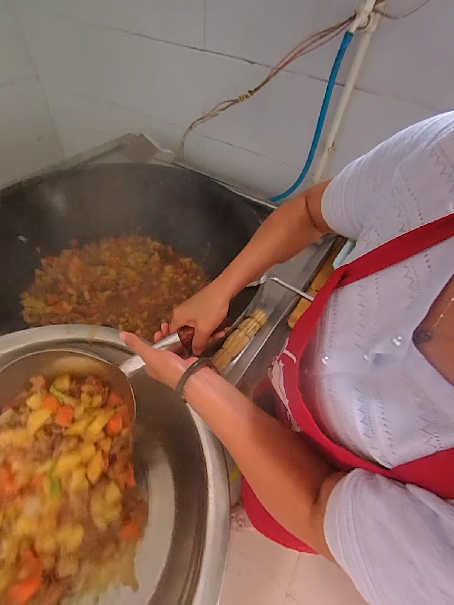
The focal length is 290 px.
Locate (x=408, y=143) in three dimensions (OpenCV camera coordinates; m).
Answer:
(0.169, -0.147, 0.266)

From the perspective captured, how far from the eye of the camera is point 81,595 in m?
0.442

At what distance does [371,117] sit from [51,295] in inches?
53.29

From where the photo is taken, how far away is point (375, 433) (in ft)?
0.692

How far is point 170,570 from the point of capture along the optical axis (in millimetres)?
467

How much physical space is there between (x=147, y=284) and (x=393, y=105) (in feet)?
3.747

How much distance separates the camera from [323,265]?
3.421ft

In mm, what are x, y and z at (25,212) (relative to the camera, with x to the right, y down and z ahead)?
(-831, -374, 1181)

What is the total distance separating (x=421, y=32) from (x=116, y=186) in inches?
47.75

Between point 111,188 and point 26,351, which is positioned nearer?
point 26,351

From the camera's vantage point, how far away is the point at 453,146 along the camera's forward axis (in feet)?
0.750

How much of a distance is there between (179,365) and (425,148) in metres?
0.348

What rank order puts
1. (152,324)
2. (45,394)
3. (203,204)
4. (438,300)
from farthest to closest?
(203,204) > (152,324) > (45,394) > (438,300)

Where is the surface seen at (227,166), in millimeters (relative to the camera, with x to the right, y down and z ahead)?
(5, -670, 1408)

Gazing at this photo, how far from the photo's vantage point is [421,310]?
22.0 cm

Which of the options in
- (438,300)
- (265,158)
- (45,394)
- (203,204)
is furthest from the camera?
(203,204)

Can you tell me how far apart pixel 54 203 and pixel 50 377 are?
39.51 inches

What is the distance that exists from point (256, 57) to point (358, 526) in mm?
1487

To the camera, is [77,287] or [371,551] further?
[77,287]

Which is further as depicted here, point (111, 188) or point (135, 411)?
point (111, 188)

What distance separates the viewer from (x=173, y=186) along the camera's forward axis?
1.375 meters

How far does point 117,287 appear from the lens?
1.165 meters

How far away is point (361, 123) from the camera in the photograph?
3.477ft
